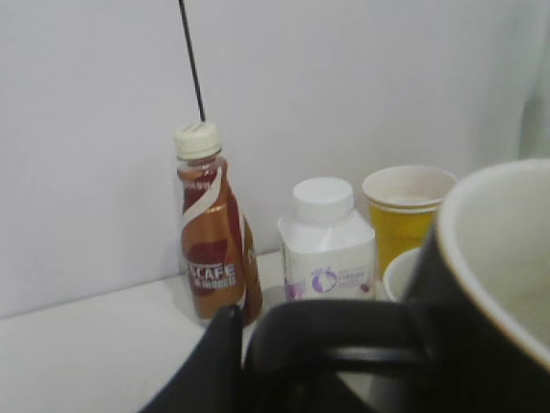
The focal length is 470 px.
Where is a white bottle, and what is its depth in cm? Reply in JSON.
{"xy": [328, 245], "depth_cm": 29.4}
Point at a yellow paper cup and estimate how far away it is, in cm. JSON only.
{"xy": [406, 206], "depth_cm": 35.4}
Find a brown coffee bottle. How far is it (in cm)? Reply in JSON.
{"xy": [212, 236], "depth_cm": 34.5}
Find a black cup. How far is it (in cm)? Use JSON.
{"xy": [497, 319], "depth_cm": 6.6}
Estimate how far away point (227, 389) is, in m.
0.080
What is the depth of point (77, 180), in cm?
40.6
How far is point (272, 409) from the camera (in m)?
0.080
